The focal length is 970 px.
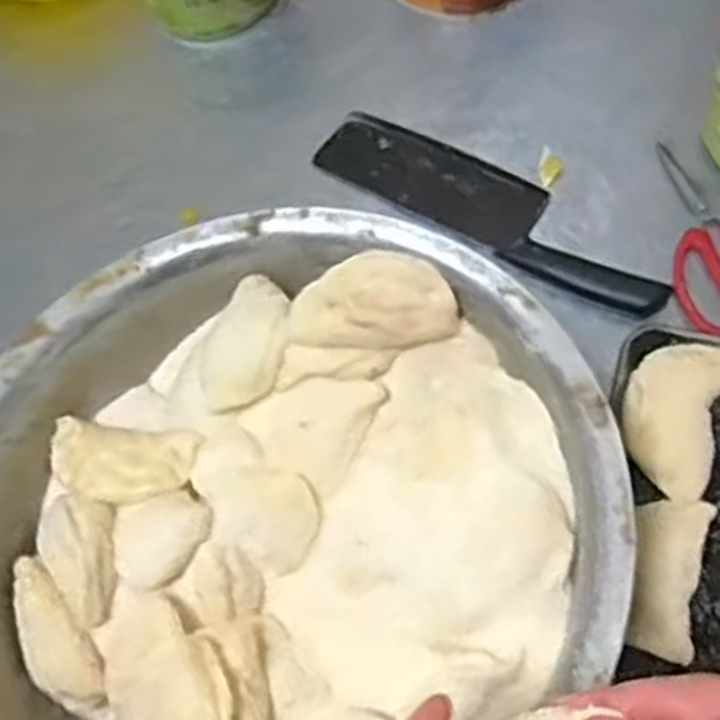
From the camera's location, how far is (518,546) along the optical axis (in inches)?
21.06

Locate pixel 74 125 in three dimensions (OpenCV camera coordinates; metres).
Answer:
(-0.214, -0.180, 0.772)

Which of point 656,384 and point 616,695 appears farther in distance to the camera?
point 656,384

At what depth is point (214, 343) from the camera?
592 millimetres

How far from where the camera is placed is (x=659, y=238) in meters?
0.67

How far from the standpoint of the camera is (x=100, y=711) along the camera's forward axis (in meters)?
0.57

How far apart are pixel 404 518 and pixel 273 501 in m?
0.08

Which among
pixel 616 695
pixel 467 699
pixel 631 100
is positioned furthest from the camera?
pixel 631 100

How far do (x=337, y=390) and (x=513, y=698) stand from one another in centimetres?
19.4

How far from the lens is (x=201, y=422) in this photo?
0.60 meters

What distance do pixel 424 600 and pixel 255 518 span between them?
0.11 metres

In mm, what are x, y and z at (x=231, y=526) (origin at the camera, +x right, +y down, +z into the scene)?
(-70, 93, 572)

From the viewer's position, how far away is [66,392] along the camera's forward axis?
0.59 m

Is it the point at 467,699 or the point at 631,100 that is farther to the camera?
the point at 631,100

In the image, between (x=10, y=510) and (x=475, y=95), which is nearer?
(x=10, y=510)

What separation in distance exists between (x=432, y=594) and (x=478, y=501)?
0.184 ft

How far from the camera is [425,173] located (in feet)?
2.34

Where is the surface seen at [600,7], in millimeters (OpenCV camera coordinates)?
(197, -291, 762)

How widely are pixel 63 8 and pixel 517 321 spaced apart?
0.57 m

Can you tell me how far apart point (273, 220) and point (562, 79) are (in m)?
0.29

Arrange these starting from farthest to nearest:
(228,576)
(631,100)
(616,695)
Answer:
(631,100) > (228,576) > (616,695)

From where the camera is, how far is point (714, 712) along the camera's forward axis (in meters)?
0.35

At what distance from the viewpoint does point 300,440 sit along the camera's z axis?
57.3 centimetres
